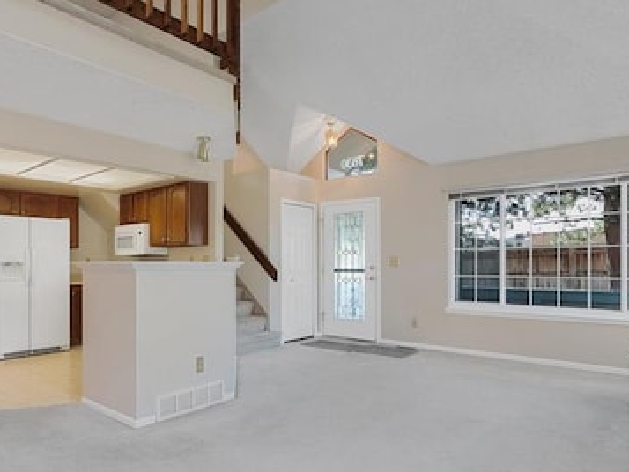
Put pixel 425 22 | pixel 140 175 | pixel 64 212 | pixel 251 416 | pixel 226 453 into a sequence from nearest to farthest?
pixel 226 453 < pixel 251 416 < pixel 425 22 < pixel 140 175 < pixel 64 212

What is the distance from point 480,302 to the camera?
5.93 metres

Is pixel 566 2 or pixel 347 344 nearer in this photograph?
pixel 566 2

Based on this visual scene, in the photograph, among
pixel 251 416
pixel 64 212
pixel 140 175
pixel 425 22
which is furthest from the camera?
pixel 64 212

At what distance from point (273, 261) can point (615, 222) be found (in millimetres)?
3773

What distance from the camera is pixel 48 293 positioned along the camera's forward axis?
530cm

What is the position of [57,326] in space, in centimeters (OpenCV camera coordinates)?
(-315, 111, 537)

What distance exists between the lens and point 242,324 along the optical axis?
5915 millimetres

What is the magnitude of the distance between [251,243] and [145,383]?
339 centimetres

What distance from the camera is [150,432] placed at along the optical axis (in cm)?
290

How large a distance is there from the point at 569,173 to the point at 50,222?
5.85 m

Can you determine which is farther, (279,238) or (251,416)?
(279,238)

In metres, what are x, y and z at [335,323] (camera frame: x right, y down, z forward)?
(0.27, 1.27, 6.85)

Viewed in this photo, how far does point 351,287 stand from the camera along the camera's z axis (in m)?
6.82

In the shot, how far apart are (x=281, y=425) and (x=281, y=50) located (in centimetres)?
358

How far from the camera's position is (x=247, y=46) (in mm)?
5038

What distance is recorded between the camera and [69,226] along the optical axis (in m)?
5.80

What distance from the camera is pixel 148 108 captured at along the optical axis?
3.87m

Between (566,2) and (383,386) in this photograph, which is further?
(383,386)

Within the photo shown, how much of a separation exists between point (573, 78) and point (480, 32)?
0.97m

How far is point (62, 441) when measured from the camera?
2.64m

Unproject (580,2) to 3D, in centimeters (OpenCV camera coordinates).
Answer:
(167, -148, 334)

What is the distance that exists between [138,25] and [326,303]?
14.2ft
